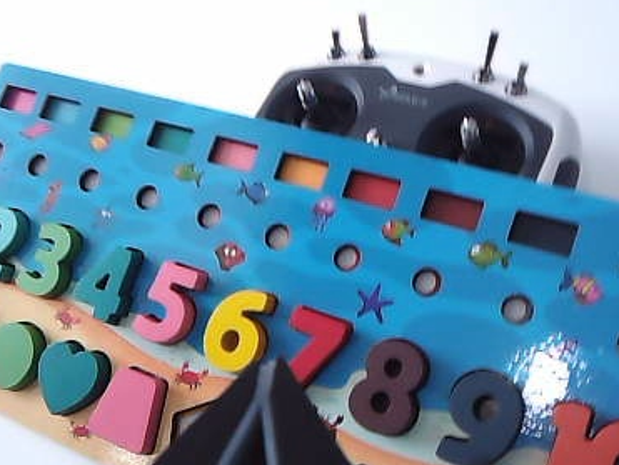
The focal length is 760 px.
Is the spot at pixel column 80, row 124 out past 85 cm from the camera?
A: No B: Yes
A
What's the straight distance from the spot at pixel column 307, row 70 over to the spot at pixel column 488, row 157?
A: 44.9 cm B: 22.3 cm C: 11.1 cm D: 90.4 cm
C
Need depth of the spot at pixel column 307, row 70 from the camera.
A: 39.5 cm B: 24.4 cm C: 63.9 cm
A
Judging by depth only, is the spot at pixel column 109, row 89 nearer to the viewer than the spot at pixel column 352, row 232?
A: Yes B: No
B
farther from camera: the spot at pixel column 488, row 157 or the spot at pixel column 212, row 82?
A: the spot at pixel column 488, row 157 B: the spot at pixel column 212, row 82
B
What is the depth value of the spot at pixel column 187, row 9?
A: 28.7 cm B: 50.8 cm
B
